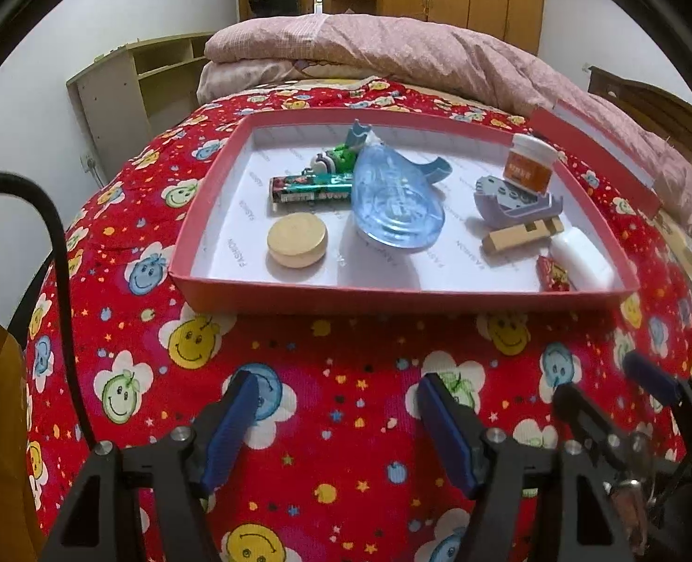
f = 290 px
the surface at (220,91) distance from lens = 575 millimetres
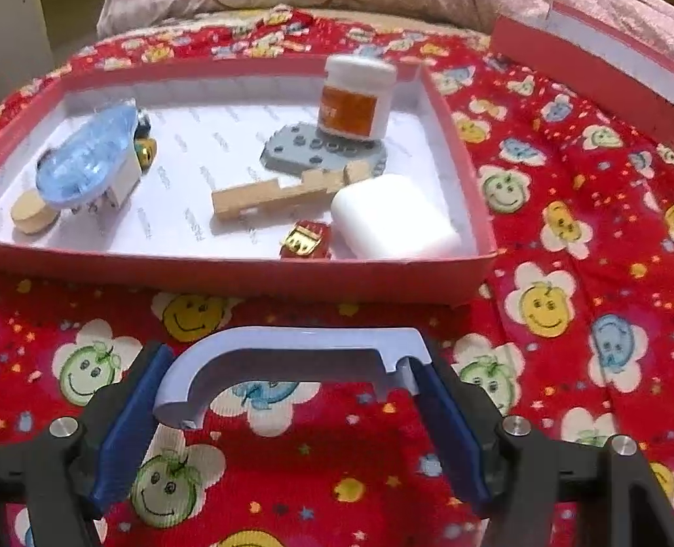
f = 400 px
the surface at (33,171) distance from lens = 207 millimetres
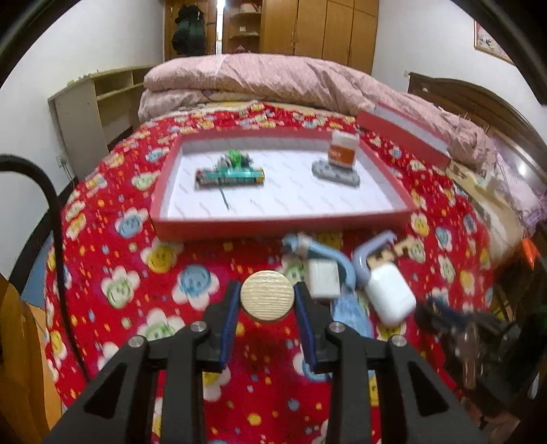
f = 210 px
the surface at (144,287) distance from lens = 155 millimetres
